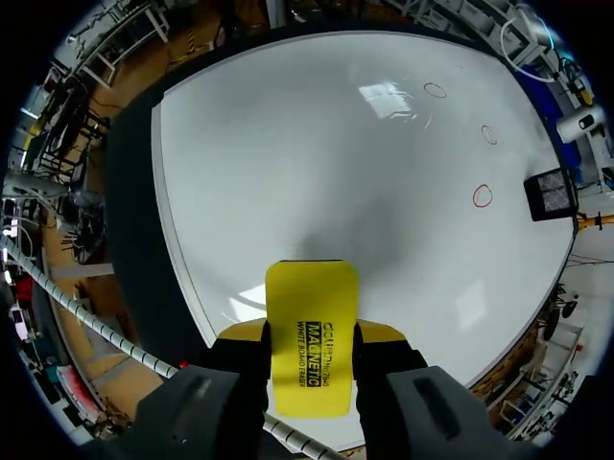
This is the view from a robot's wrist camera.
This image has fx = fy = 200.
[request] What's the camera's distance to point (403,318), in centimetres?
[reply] Approx. 17.4 centimeters
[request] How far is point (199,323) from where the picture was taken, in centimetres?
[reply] Approx. 17.2 centimeters
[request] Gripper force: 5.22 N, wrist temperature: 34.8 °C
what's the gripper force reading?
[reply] 5.22 N
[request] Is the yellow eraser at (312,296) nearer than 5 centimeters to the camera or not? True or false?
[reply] False
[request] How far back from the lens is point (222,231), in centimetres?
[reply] Approx. 17.7 centimeters
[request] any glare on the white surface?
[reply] Yes, a few bright light reflections
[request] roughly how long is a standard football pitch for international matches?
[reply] It's about 100 to 110 metres long.
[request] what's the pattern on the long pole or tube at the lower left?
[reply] It's light-coloured with dark stripes wrapped around it.
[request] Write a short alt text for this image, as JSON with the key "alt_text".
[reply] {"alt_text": "Fisheye wrist view of a gripper holding a yellow magnetic eraser over a whiteboard in a cluttered workshop"}
